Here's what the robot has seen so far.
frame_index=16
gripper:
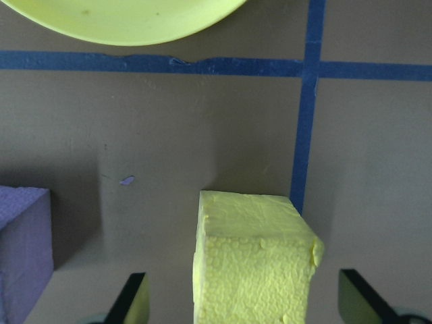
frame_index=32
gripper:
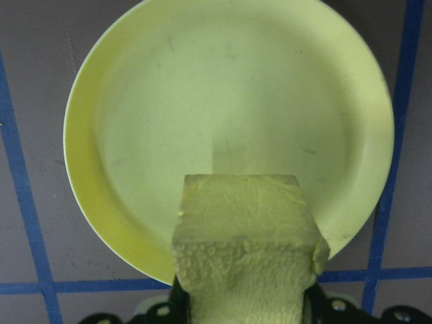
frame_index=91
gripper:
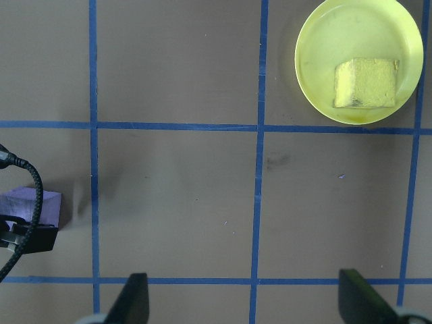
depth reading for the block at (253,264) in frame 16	14.9cm
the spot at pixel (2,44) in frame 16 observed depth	17.0cm
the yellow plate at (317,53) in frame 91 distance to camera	45.0cm
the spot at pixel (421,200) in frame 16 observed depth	22.5cm
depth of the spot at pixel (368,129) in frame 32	18.2cm
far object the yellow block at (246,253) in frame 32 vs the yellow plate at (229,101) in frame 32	The yellow plate
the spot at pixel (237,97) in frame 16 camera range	19.1cm
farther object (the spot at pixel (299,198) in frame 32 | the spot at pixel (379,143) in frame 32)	The spot at pixel (379,143) in frame 32
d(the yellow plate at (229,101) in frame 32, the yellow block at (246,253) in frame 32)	9.5cm
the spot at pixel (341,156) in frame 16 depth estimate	20.9cm
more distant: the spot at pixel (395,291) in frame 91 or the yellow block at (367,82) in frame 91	The spot at pixel (395,291) in frame 91
